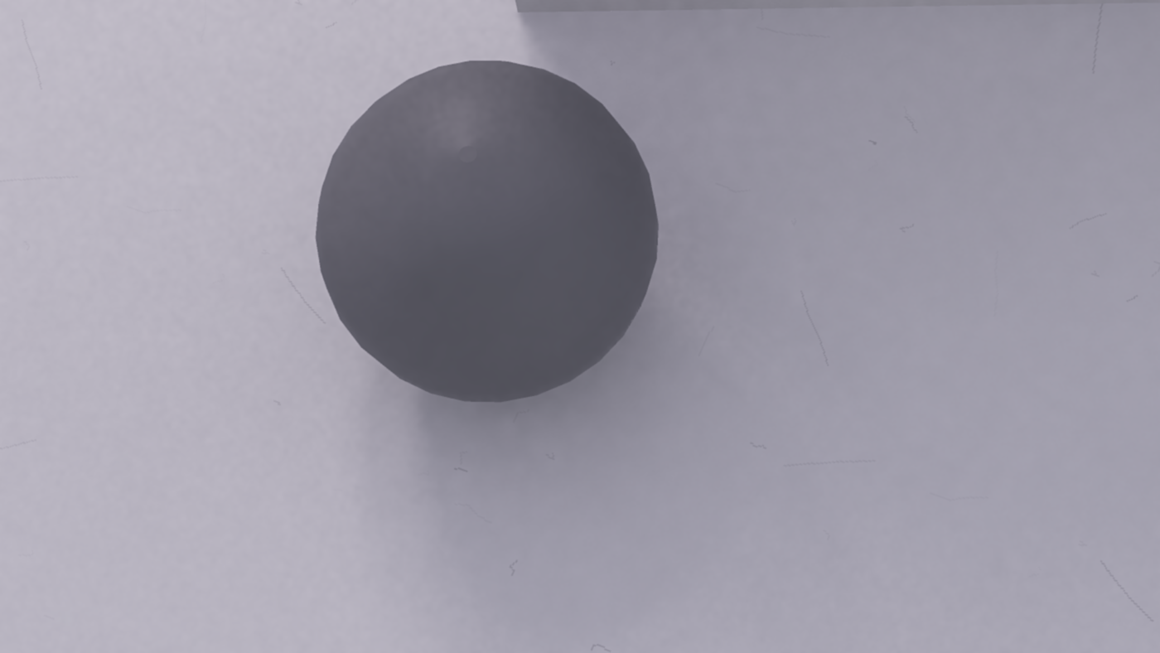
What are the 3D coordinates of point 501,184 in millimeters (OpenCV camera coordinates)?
(-12, -23, 691)

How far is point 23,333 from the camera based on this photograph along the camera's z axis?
29.54 inches

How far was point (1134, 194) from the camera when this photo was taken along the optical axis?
0.74 metres

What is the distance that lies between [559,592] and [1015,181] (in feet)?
0.35

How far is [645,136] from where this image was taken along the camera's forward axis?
2.478 feet

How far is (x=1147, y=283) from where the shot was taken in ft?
2.41

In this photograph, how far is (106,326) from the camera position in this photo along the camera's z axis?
0.75 m

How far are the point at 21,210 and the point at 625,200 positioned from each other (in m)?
0.12

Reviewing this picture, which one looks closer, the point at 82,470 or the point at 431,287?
the point at 431,287

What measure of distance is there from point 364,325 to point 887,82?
0.361ft

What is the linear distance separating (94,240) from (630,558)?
0.11 metres

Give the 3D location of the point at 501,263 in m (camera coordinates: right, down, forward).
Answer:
(-0.012, -0.010, 0.691)

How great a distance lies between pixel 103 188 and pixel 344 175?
7.2 centimetres

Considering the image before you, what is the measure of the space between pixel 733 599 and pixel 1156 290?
90 mm

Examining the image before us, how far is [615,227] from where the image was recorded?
27.54 inches

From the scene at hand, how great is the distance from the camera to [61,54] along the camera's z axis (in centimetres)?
77.3

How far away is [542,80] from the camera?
2.321 ft

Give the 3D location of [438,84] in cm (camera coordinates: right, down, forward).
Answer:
(-2.3, -3.9, 70.5)

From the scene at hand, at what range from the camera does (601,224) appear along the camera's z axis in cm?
69.7
